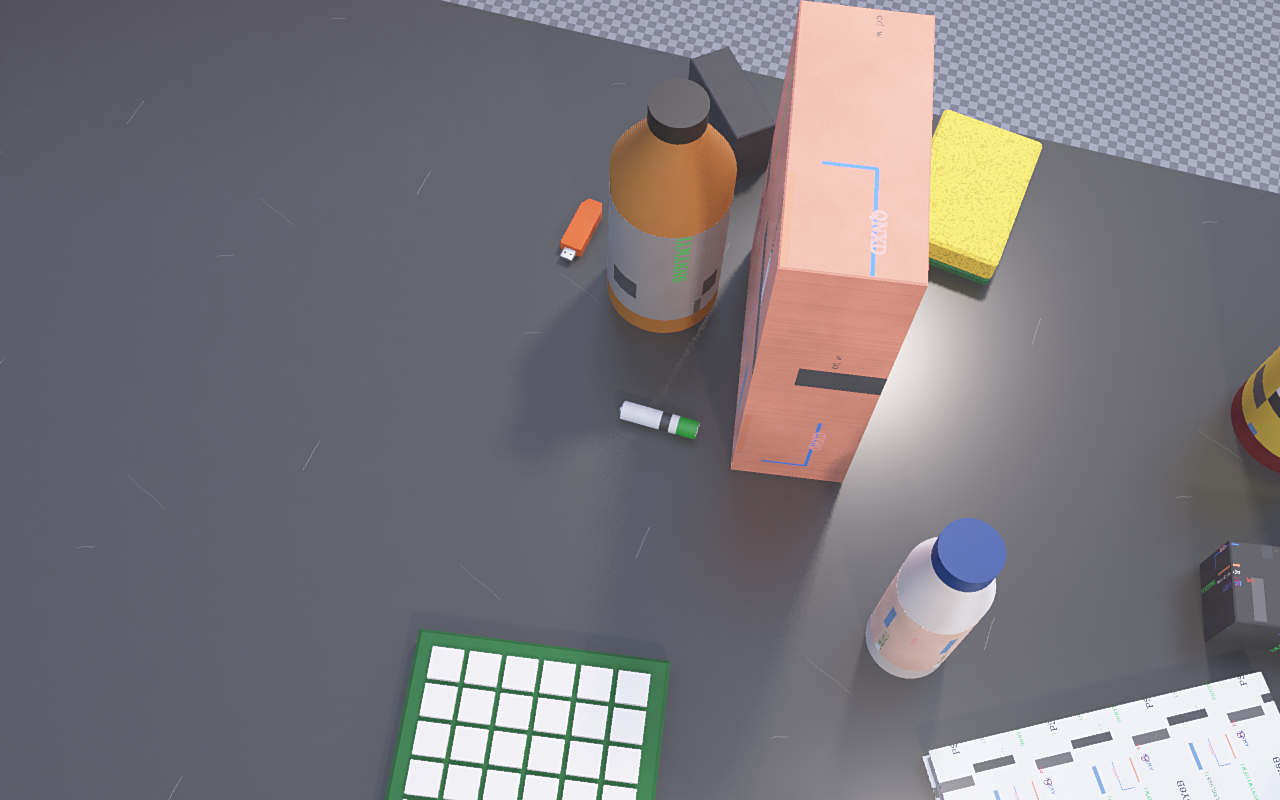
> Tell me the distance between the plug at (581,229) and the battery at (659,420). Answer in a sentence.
I'd say 13.4 cm.
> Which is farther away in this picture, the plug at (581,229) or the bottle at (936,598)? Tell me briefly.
The plug, by depth.
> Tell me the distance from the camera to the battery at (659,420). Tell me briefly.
Depth: 75.0 cm.
